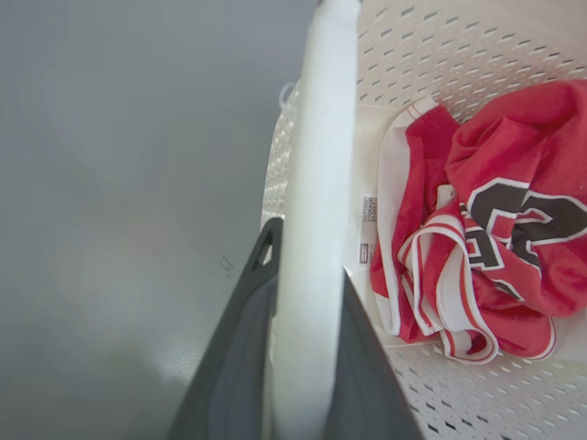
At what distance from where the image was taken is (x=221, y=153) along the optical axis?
0.662 feet

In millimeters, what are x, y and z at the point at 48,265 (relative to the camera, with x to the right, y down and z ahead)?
(-158, 30, 184)

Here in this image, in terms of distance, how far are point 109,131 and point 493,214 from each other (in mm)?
227

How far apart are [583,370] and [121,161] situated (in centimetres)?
33.0

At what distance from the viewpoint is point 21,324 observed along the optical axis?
7.21 inches

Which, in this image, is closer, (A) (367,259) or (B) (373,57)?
(B) (373,57)

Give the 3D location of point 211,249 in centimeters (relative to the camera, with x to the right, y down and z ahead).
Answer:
(-5.7, 2.0, 20.7)

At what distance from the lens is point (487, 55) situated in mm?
155

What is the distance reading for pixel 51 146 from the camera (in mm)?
178

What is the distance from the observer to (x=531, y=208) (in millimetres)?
157

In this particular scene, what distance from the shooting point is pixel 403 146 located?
192mm

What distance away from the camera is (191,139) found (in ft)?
0.65

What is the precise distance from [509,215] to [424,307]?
7.2 cm

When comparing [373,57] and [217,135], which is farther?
[217,135]

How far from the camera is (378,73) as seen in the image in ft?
0.55

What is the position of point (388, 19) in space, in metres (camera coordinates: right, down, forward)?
(0.043, -0.090, 0.130)

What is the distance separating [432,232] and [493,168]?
4.6 centimetres

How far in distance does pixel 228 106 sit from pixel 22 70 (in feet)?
0.42

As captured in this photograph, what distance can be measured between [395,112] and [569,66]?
94 millimetres

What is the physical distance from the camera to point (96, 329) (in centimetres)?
19.4
